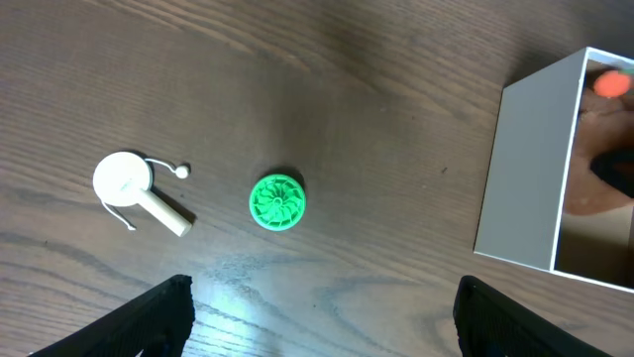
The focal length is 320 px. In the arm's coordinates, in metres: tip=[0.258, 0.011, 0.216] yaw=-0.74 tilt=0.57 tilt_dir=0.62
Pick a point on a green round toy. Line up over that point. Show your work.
Green round toy: pixel (278, 201)
Where the gripper would land: (286, 234)
Gap right in the image ≈ -0.008 m
Gap up in the image ≈ 0.032 m
Image right, in the arm's axes = (cos(yaw), sin(yaw)) = (cos(-0.74), sin(-0.74)) = (0.738, -0.674)
Image up, in the arm's axes = (-sin(yaw), cos(yaw)) = (0.674, 0.738)
Move = gap right × image right + gap up × image up = -0.008 × (0.738, -0.674) + 0.032 × (0.674, 0.738) = (0.016, 0.029) m
New position = tip + move = (0.258, 0.011) + (0.016, 0.029) = (0.274, 0.040) m
Length of the move = √(0.016² + 0.029²) = 0.033 m
Already lined up (within 0.02 m)? 0.033 ≥ 0.02, so no
